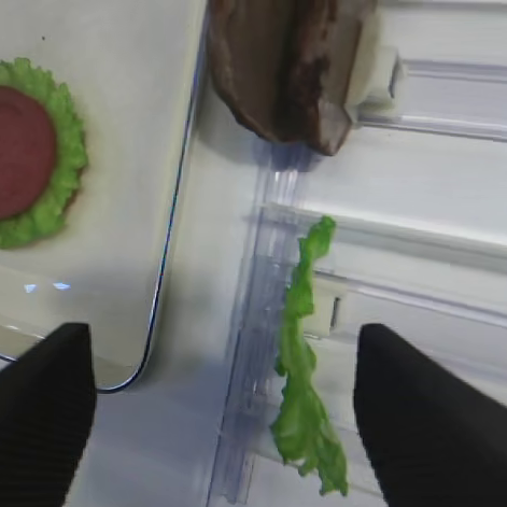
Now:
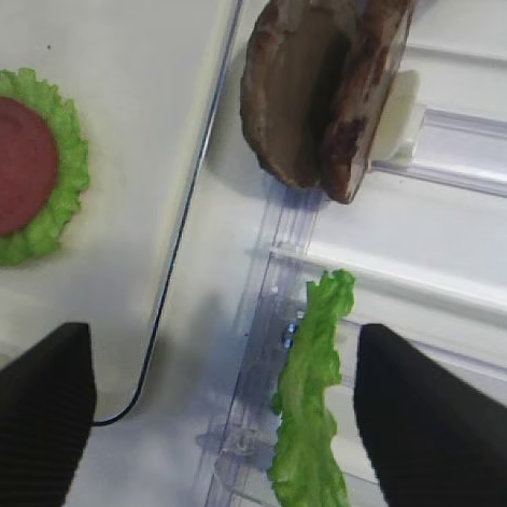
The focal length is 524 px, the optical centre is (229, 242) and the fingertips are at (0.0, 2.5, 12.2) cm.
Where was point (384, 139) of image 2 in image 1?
[357, 84]
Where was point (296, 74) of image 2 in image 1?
[261, 25]
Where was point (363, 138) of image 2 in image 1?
[329, 79]
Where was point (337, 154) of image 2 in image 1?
[303, 96]
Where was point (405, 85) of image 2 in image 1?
[371, 28]
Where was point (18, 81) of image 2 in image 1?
[15, 70]
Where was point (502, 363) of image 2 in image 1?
out of view
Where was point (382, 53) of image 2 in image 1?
out of view
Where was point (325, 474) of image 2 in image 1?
[320, 425]
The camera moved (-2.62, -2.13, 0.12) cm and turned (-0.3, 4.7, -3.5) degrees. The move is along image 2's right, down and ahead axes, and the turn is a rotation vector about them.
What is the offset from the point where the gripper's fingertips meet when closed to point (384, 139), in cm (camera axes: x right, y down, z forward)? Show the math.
Same point in image 1: (357, 84)
Lens distortion: small
With the camera's turn undone = (357, 84) rotated by (0.3, -4.7, 3.5) degrees = (322, 90)
Parallax in x = 322 - 384 = -62 px
Pixels from centre = 322 - 229 = 93 px
Depth = (focal length * move right - pixels from centre * move ahead) / parallax = (524 * (-2.62) - 93 * 0.12) / (-62) = (-1372.88 - 11.16) / (-62) = -1384.04 / (-62) = 22.3 cm
Right of the camera = (x - centre x) * depth / focal length = (384 - 229) * 22.3 / 524 = 6.6 cm
Down from the camera = (y - centre y) * depth / focal length = (139 - 242) * 22.3 / 524 = -4.4 cm
From the fingertips = (right, down, depth) - fingertips = (6.6, -4.4, 22.3) - (0.0, 2.5, 12.2) = (6.6, -6.9, 10.1) cm
Between the fingers? no
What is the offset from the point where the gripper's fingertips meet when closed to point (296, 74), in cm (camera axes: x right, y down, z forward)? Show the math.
Same point in image 1: (261, 25)
Lens distortion: small
With the camera's turn undone = (261, 25) rotated by (0.3, -4.7, 3.5) degrees = (231, 23)
Parallax in x = 231 - 296 = -65 px
Pixels from centre = 231 - 229 = 2 px
Depth = (focal length * move right - pixels from centre * move ahead) / parallax = (524 * (-2.62) - 2 * 0.12) / (-65) = (-1372.88 - 0.24) / (-65) = -1373.12 / (-65) = 21.1 cm
Right of the camera = (x - centre x) * depth / focal length = (296 - 229) * 21.1 / 524 = 2.7 cm
Down from the camera = (y - centre y) * depth / focal length = (74 - 242) * 21.1 / 524 = -6.8 cm
From the fingertips = (right, down, depth) - fingertips = (2.7, -6.8, 21.1) - (0.0, 2.5, 12.2) = (2.7, -9.3, 8.9) cm
Between the fingers? no
